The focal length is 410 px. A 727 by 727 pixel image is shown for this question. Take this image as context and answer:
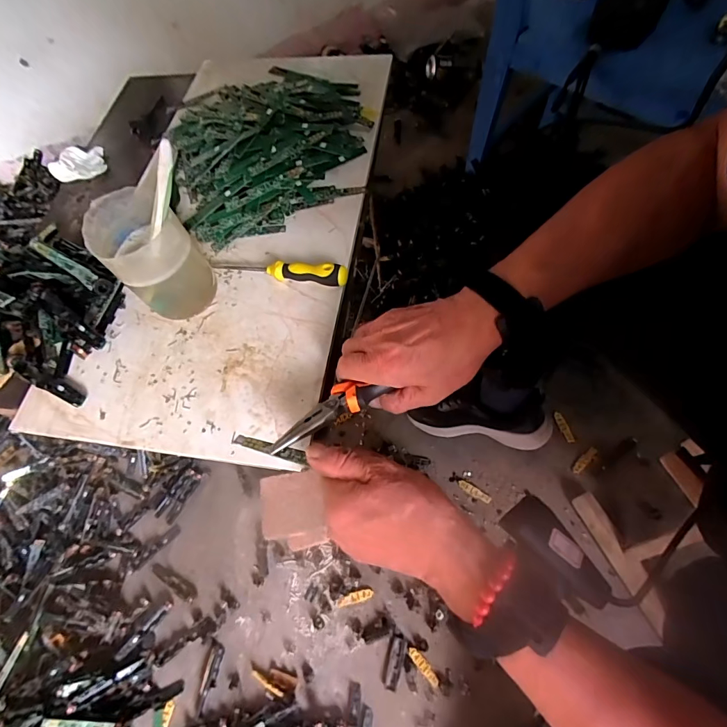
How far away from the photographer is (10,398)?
0.405 m

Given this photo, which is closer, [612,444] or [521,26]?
[521,26]

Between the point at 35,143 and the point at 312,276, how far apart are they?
109.8 cm

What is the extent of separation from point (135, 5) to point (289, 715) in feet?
4.638

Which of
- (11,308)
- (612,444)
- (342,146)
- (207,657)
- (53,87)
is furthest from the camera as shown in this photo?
(53,87)

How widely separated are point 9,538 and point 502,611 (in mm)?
886

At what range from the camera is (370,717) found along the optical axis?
1.969ft

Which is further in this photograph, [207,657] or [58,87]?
[58,87]

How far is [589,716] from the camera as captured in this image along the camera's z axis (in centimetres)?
20.4

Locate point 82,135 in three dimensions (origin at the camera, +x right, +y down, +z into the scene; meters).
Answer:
(-0.731, -0.594, 1.056)

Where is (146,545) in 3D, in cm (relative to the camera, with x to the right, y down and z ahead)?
(-39.1, 32.9, 73.4)

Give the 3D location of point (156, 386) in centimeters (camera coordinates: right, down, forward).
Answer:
(-19.8, 2.2, 38.7)

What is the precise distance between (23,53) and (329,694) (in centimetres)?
141.1

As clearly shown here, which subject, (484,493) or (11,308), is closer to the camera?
(11,308)

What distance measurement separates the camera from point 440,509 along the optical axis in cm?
25.4

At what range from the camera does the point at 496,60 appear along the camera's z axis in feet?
2.076

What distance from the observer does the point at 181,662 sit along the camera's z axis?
0.656m

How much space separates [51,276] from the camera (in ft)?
1.422

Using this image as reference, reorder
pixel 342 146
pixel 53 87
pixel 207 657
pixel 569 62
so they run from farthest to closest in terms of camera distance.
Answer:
pixel 53 87
pixel 207 657
pixel 569 62
pixel 342 146

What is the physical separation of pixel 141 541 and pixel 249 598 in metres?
0.228

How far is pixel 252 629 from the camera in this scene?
2.189ft

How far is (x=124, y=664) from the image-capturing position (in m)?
0.640

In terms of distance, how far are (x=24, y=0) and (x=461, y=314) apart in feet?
3.858
